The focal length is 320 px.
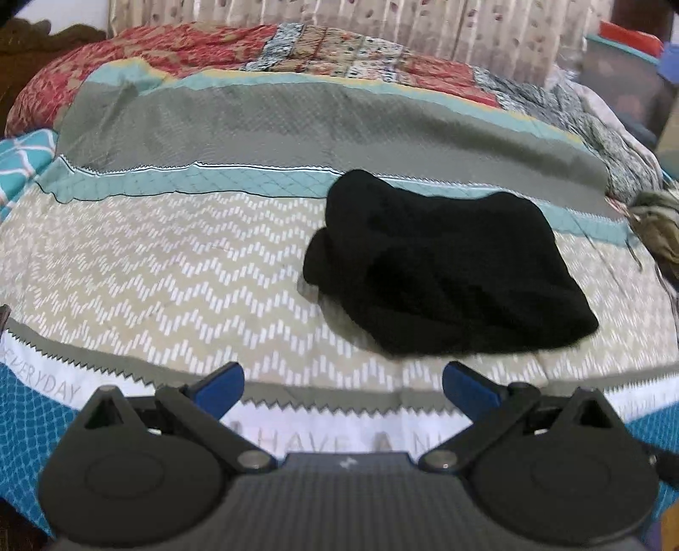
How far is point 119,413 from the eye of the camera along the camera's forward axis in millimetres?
67

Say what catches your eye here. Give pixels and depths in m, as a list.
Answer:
- patterned bedspread (170, 271): 0.279 m

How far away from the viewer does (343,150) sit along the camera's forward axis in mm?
500

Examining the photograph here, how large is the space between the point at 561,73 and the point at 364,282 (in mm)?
1371

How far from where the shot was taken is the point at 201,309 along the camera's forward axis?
259mm

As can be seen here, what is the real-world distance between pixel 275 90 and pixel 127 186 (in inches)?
12.42

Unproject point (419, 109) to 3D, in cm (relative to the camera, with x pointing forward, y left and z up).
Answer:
(50.0, -13.1, 33.4)

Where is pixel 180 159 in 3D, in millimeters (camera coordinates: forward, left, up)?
(447, 281, 224)

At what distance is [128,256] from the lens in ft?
0.954

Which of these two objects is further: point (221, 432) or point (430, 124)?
point (430, 124)

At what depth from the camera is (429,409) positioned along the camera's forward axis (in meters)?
0.219

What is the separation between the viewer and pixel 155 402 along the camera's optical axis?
3.20 inches

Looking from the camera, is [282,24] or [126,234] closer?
[126,234]

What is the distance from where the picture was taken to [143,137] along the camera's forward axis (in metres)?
0.458

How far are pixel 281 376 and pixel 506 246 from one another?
0.813 ft

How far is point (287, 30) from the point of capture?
689mm

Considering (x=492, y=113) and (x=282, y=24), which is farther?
(x=282, y=24)

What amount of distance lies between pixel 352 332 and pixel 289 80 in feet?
1.691
